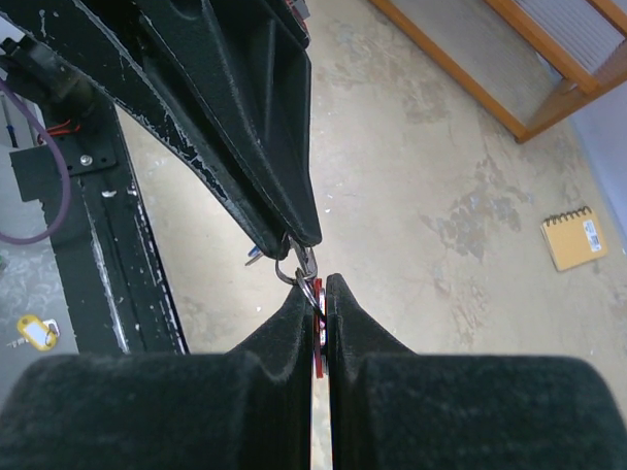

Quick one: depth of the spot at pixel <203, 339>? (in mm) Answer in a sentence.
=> Relative to the camera, the spot at pixel <203, 339> sits at a depth of 511mm.
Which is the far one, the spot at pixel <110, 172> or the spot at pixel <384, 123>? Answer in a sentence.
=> Between the spot at pixel <110, 172> and the spot at pixel <384, 123>, the object deeper in the scene is the spot at pixel <384, 123>.
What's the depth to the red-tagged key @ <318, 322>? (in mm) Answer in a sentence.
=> The red-tagged key @ <318, 322> has a depth from the camera of 102mm.
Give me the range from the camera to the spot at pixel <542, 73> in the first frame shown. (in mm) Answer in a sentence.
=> The estimated depth of the spot at pixel <542, 73> in the first frame shown from the camera is 701mm.
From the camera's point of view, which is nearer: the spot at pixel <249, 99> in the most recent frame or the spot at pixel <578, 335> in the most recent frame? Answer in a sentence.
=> Comparing the spot at pixel <249, 99> in the most recent frame with the spot at pixel <578, 335> in the most recent frame, the nearer to the camera is the spot at pixel <249, 99> in the most recent frame.
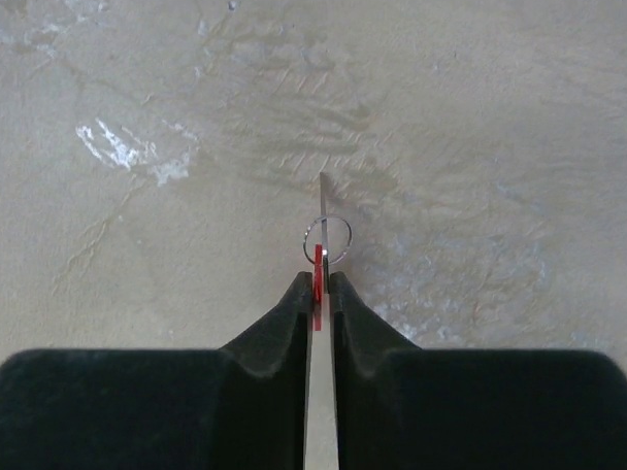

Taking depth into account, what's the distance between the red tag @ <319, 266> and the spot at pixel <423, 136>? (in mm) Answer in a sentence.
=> distance from the red tag @ <319, 266> to the spot at pixel <423, 136> is roughly 67mm
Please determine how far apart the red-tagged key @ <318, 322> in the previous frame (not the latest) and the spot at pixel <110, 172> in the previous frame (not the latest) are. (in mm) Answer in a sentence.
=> The straight-line distance between the red-tagged key @ <318, 322> in the previous frame (not the latest) and the spot at pixel <110, 172> in the previous frame (not the latest) is 509mm.
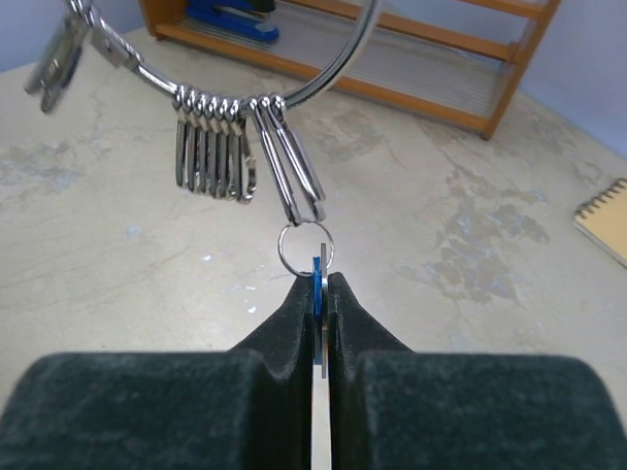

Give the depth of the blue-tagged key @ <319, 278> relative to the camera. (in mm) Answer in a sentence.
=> In camera coordinates, the blue-tagged key @ <319, 278> has a depth of 131mm.
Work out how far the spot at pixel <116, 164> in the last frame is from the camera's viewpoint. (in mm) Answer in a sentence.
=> The camera sees the spot at pixel <116, 164> in the last frame at a depth of 459mm.
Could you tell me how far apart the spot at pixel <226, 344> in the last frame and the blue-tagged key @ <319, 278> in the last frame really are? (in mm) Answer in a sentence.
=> From the spot at pixel <226, 344> in the last frame to the blue-tagged key @ <319, 278> in the last frame it is 243mm.
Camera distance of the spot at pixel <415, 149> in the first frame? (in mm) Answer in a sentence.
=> The distance between the lens and the spot at pixel <415, 149> in the first frame is 623mm.
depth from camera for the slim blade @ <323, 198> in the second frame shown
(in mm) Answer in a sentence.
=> From the lens, the slim blade @ <323, 198> in the second frame shown is about 167mm away.
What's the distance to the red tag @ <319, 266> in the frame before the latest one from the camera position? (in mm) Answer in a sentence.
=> The depth of the red tag @ <319, 266> in the frame before the latest one is 158mm.
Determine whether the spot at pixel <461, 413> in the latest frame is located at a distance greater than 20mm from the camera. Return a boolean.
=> True
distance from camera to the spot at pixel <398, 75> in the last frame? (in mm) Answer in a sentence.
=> The camera's distance to the spot at pixel <398, 75> in the last frame comes out to 561mm.
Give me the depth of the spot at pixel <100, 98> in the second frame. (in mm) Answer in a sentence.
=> The spot at pixel <100, 98> in the second frame is at a depth of 160mm.
